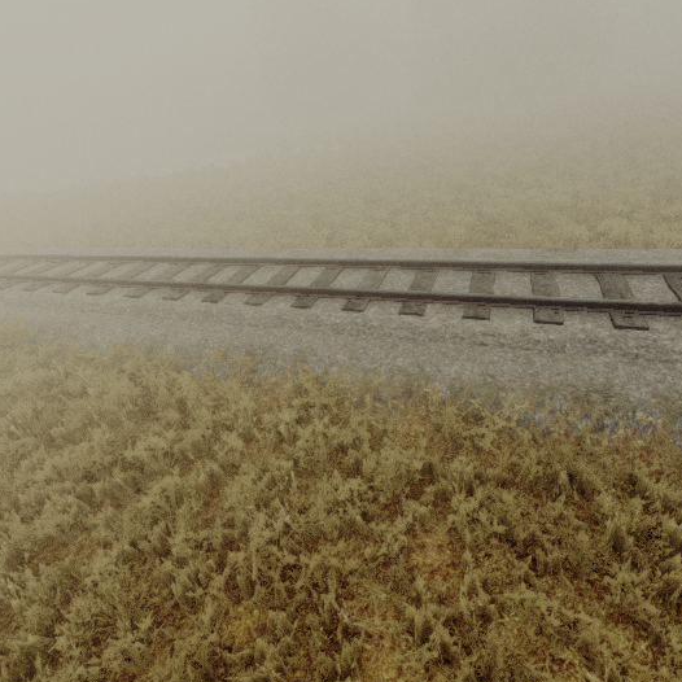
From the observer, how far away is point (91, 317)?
922 centimetres

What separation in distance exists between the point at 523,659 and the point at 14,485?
5946 mm

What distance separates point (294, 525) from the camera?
4587 millimetres

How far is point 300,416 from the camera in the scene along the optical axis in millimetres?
6177

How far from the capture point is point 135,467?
5779 millimetres

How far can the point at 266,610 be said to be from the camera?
413cm

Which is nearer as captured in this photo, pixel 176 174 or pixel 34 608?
pixel 34 608

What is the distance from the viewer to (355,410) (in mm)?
5801

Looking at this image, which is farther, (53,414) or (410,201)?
(410,201)

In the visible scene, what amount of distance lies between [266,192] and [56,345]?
13631 millimetres

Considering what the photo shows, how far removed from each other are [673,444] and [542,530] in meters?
1.97

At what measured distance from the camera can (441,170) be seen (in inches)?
759

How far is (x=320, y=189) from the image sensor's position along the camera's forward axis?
63.8ft

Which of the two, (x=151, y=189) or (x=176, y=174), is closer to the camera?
(x=151, y=189)

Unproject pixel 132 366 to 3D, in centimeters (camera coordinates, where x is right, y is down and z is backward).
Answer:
(-383, 45, -753)

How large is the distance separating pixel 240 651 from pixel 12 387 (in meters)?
6.18

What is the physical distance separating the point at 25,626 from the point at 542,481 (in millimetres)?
5435

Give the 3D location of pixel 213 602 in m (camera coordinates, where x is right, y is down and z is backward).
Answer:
(-1.19, 2.41, -3.91)

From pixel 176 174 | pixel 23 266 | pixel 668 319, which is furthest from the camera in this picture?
pixel 176 174

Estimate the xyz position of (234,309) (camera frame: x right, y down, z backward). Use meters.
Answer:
(-2.20, -0.67, -8.40)

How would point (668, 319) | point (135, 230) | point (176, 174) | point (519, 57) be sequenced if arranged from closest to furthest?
point (668, 319) < point (135, 230) < point (176, 174) < point (519, 57)

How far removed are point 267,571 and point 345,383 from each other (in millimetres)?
2977
